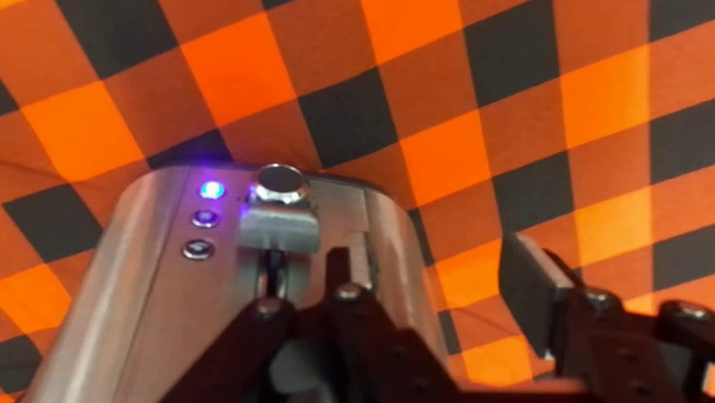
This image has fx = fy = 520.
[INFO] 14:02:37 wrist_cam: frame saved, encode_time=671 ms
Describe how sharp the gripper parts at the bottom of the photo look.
Somewhat blurry
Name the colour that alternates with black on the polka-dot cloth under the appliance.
Orange, but the cloth is checked, not polka-dot.
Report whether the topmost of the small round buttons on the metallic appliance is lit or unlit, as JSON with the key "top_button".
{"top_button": "lit"}
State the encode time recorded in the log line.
671 ms
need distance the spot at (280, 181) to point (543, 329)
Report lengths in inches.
4.0 inches
